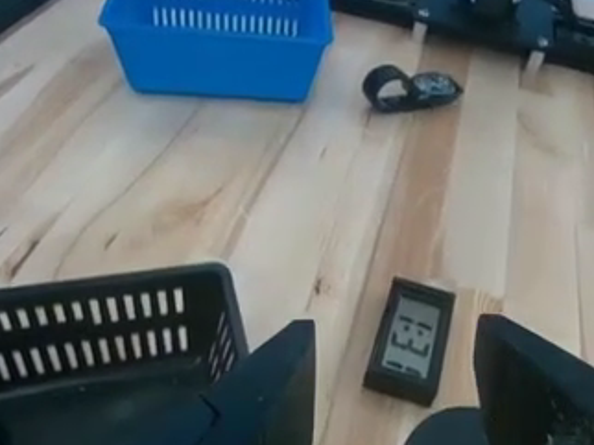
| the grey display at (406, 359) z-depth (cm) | 29.0 |
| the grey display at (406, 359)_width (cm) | 2.4 |
